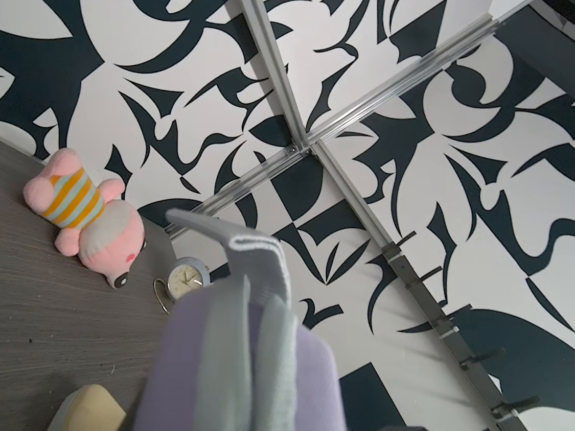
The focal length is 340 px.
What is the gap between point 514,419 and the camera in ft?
2.191

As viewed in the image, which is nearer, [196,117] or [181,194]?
[196,117]

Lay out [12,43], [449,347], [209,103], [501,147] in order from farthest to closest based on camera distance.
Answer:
[501,147]
[449,347]
[209,103]
[12,43]

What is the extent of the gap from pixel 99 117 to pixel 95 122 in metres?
0.014

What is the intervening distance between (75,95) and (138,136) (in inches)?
5.65

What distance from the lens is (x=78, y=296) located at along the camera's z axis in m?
0.435

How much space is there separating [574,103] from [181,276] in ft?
2.871

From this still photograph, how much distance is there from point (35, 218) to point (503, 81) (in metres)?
0.985

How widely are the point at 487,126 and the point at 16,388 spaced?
0.947 metres

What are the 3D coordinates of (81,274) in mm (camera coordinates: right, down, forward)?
(-302, 82, 460)

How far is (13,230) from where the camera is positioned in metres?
0.375

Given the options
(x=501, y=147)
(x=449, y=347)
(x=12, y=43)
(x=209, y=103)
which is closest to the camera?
(x=12, y=43)

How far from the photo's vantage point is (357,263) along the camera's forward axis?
2.681 ft

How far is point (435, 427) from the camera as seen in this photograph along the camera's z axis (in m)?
0.705

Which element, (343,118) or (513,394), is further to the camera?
(343,118)

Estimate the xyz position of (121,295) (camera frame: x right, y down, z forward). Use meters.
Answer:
(-0.275, 0.125, 0.534)

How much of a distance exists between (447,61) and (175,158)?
696 mm

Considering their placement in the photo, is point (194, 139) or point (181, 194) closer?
point (194, 139)

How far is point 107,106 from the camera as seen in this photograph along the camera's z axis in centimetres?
52.5

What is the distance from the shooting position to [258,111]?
0.743 meters

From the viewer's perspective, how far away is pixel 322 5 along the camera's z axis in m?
0.611

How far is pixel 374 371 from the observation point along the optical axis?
0.749 m

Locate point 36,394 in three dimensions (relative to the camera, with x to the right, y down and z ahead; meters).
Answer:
(-0.250, 0.168, 0.310)
